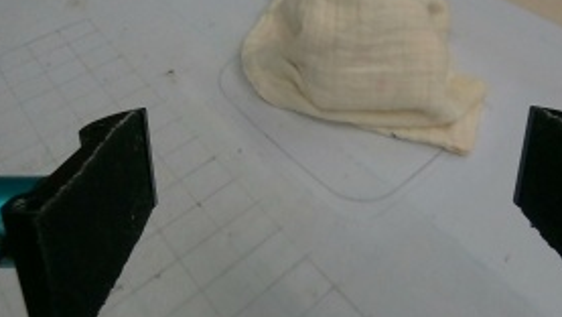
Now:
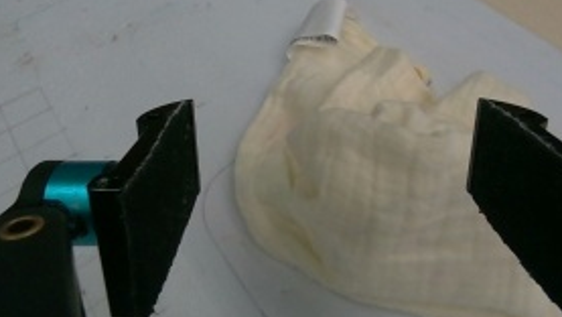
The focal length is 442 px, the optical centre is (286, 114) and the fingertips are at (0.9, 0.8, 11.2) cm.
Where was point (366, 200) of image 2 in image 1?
[332, 27]
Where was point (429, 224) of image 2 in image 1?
[373, 44]
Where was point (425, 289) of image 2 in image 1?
[374, 94]
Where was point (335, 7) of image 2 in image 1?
out of view
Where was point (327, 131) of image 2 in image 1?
out of view
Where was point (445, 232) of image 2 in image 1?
[384, 52]
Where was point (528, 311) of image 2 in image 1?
[442, 108]
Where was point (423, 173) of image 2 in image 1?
[365, 6]
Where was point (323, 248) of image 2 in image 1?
[306, 74]
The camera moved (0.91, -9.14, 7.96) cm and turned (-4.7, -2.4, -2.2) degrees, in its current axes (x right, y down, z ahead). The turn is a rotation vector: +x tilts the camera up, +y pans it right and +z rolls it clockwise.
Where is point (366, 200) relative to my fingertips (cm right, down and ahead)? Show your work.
In image 1: (332, 27)
Lens distortion: small
Without the rotation = (332, 27) rotated by (4.7, 2.4, 2.2) degrees = (356, -10)
Disparity in y = -10 - 200 = -210 px
Pixels from centre = -10 - 114 = -124 px
Depth = (focal length * move down - pixels from centre * move ahead) / disparity = (442 * (-9.14) - (-124) * 7.96) / (-210) = (-4039.88 - (-987.04)) / (-210) = -3052.84 / (-210) = 14.5 cm
Right of the camera = (x - centre x) * depth / focal length = (366 - 286) * 14.5 / 442 = 2.6 cm
Down from the camera = (y - centre y) * depth / focal length = (200 - 114) * 14.5 / 442 = 2.8 cm
From the fingertips = (right, down, depth) - fingertips = (2.6, 2.8, 14.5) - (0.9, 0.8, 11.2) = (1.7, 2.0, 3.3) cm
Between the fingers? no
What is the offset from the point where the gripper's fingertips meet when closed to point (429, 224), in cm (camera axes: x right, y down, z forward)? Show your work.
In image 1: (373, 44)
Lens distortion: small
Without the rotation = (373, 44) rotated by (4.7, 2.4, 2.2) degrees = (397, 9)
Disparity in y = 9 - 224 = -215 px
Pixels from centre = 9 - 114 = -105 px
Depth = (focal length * move down - pixels from centre * move ahead) / disparity = (442 * (-9.14) - (-105) * 7.96) / (-215) = (-4039.88 - (-835.8)) / (-215) = -3204.08 / (-215) = 14.9 cm
Right of the camera = (x - centre x) * depth / focal length = (429 - 286) * 14.9 / 442 = 4.8 cm
Down from the camera = (y - centre y) * depth / focal length = (224 - 114) * 14.9 / 442 = 3.7 cm
From the fingertips = (right, down, depth) - fingertips = (4.8, 3.7, 14.9) - (0.9, 0.8, 11.2) = (3.9, 2.9, 3.7) cm
Between the fingers? no
